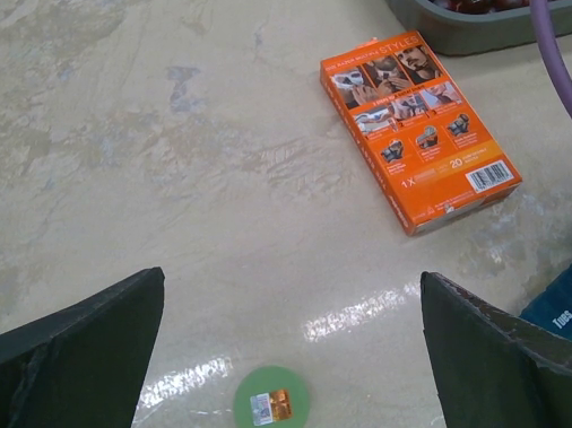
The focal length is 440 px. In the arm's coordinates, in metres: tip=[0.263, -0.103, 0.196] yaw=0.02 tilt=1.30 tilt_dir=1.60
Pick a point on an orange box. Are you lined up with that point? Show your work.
Orange box: at (436, 162)
Going straight down, the gripper lands at: (306, 357)
Gap right in the picture: about 0.104 m
Gap up in the picture: about 0.145 m
Picture right, in the arm's axes = (cos(yaw), sin(yaw)) = (cos(0.02), sin(0.02)) = (1.000, 0.020)
Picture up, in the arm's axes = (-sin(yaw), cos(yaw)) = (-0.020, 1.000)
Move = gap right * picture right + gap up * picture up = 0.104 * (1.000, 0.020) + 0.145 * (-0.020, 1.000) = (0.101, 0.147) m
Target = tip + move = (0.263, -0.103) + (0.101, 0.147) = (0.364, 0.044) m
Distance to move = sqrt(0.101^2 + 0.147^2) = 0.178 m
Lined up (within 0.02 m)? 0.178 >= 0.02, so no
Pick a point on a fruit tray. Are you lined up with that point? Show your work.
Fruit tray: at (455, 34)
Going straight down, the gripper lands at: (306, 357)
Gap right in the picture: about 0.130 m
Gap up in the picture: about 0.265 m
Picture right, in the arm's axes = (cos(yaw), sin(yaw)) = (cos(0.02), sin(0.02)) = (1.000, 0.020)
Picture up, in the arm's axes = (-sin(yaw), cos(yaw)) = (-0.020, 1.000)
Move = gap right * picture right + gap up * picture up = 0.130 * (1.000, 0.020) + 0.265 * (-0.020, 1.000) = (0.125, 0.268) m
Target = tip + move = (0.263, -0.103) + (0.125, 0.268) = (0.388, 0.165) m
Distance to move = sqrt(0.125^2 + 0.268^2) = 0.296 m
Lined up (within 0.02 m)? 0.296 >= 0.02, so no
